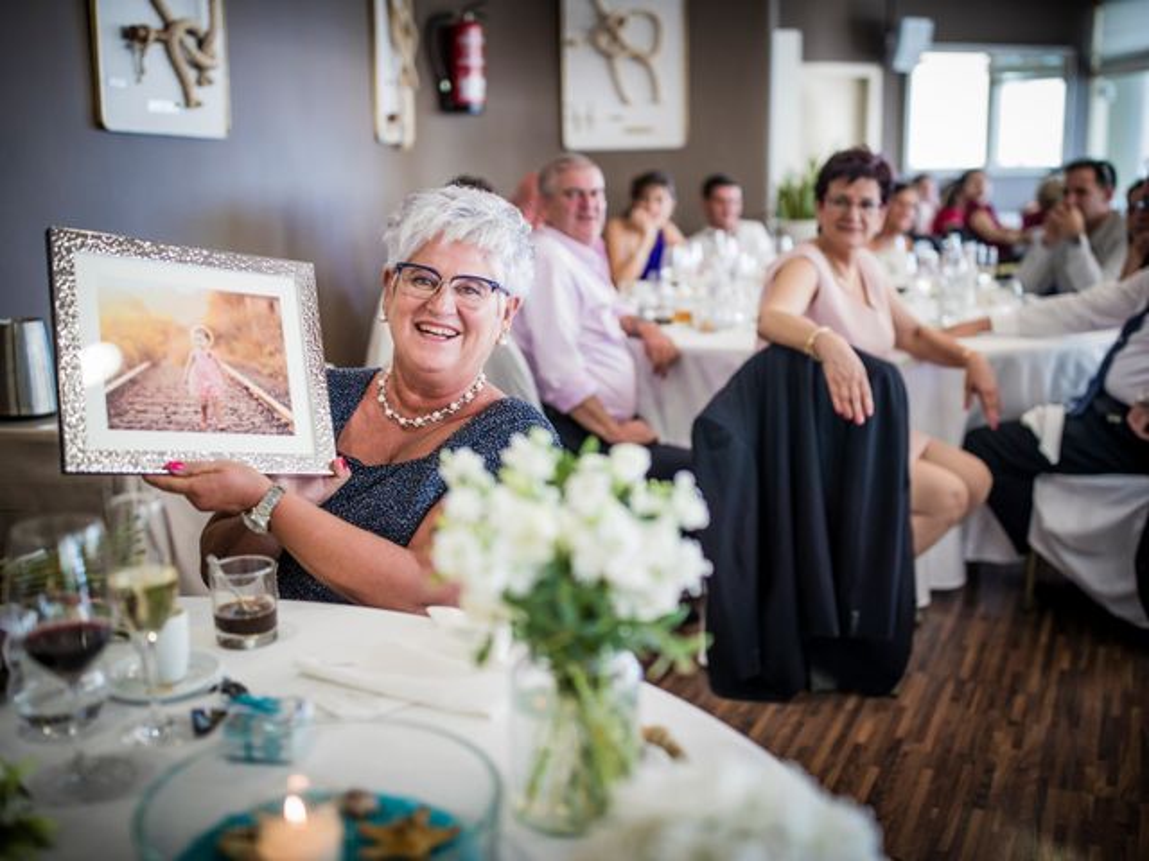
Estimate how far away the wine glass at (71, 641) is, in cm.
109.7
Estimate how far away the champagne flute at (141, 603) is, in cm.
113.6
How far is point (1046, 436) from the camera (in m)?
3.684
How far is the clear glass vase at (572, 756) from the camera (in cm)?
92.7
